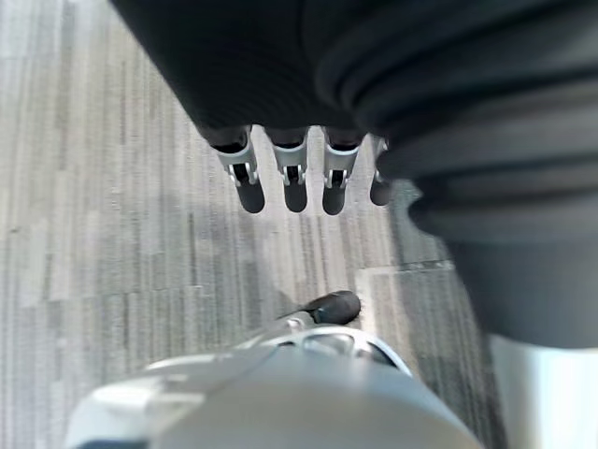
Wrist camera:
Input: Where in the image can you see the floor?
Output: column 113, row 215
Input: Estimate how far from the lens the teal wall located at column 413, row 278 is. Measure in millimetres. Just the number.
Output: not in view
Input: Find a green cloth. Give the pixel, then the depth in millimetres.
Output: green cloth not found
